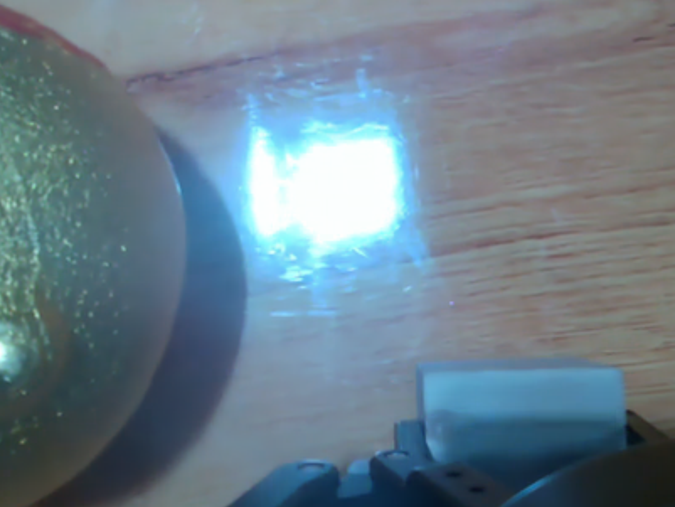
**Please identify which of pixel 27,240 and pixel 206,4 is nearest the camera.**
The nearer one is pixel 27,240.

**Which object, pixel 216,68 or pixel 91,357, has more distance to the camera?**
Pixel 216,68 is further away.

**Give an estimate of the distance between pixel 637,54 and pixel 216,68. Use cm.**
Around 14.0 cm, point to point.

**Estimate depth: pixel 596,300. Use cm.**
I'd estimate 24.4 cm.

**Give me the depth of pixel 367,223. Use cm.**
25.0 cm, roughly.

**depth of pixel 637,54
Use cm.**
24.8 cm.

